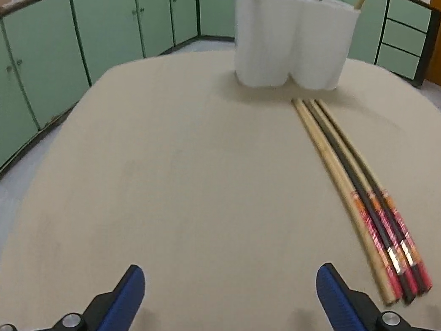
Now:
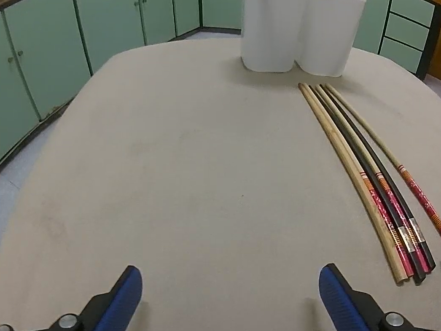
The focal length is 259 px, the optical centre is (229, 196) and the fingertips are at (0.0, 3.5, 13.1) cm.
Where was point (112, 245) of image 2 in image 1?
[110, 256]
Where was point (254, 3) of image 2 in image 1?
[246, 18]
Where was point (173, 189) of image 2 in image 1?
[168, 205]
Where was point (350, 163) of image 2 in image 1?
[341, 182]
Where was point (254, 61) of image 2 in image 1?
[248, 76]
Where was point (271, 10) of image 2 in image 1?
[264, 24]
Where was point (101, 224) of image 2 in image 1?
[99, 237]
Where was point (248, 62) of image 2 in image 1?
[242, 77]
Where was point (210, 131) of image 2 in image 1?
[203, 149]
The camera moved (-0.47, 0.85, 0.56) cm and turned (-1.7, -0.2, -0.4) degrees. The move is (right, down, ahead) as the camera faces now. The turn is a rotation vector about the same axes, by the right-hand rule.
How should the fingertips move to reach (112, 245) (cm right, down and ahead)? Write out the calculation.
Match in image 1: (110, 256)
Lens distortion: too large to triangulate
Estimated depth ≈ 14.6 cm
Right of the camera ≈ -7.3 cm
Down from the camera ≈ 3.0 cm
From the fingertips = (right, down, depth) - fingertips = (-7.3, 3.0, 14.6) - (0.0, 3.5, 13.1) = (-7.3, -0.5, 1.5) cm
Between the fingers? no
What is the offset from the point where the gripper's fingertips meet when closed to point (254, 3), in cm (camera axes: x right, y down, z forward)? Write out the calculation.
Match in image 1: (246, 18)
Lens distortion: too large to triangulate
Estimated depth ≈ 22.5 cm
Right of the camera ≈ 2.6 cm
Down from the camera ≈ -21.2 cm
From the fingertips = (right, down, depth) - fingertips = (2.6, -21.2, 22.5) - (0.0, 3.5, 13.1) = (2.6, -24.7, 9.4) cm
Between the fingers? no
